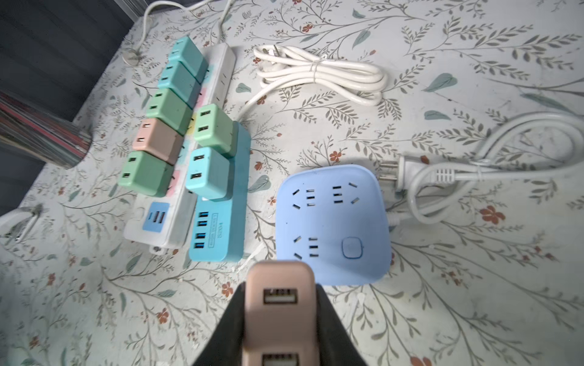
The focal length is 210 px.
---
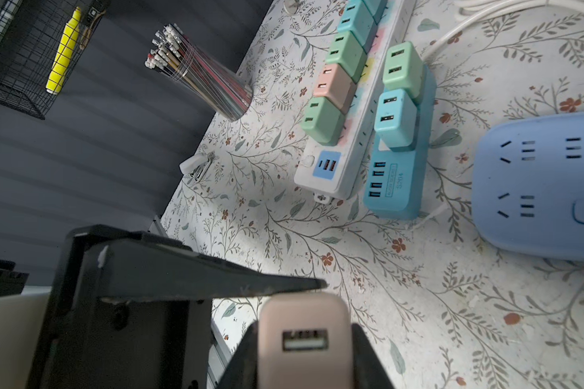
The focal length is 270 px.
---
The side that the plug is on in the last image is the right.
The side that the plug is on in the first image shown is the left.
